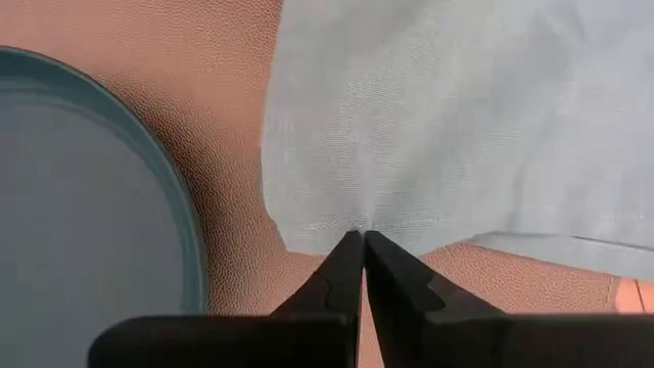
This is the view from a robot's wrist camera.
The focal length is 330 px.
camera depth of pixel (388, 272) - 8 centimeters.
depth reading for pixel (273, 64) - 15 centimeters.
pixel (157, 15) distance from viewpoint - 16 centimeters.
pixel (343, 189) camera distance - 14 centimeters.
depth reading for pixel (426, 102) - 14 centimeters.
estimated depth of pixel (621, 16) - 14 centimeters.
